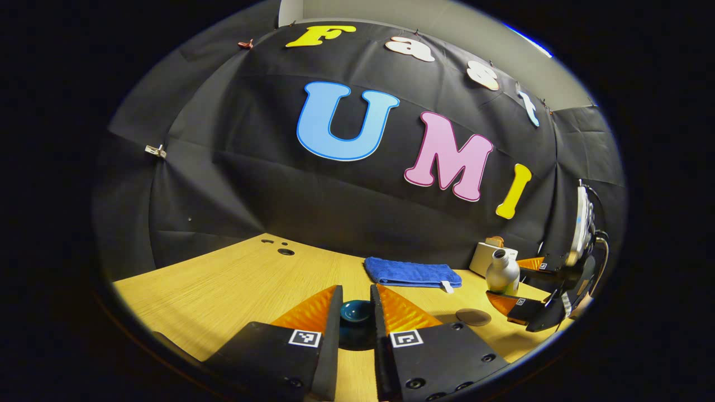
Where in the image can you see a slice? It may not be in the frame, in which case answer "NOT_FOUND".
NOT_FOUND
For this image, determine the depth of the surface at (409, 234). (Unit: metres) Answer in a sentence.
The surface at (409, 234) sits about 0.696 m away.
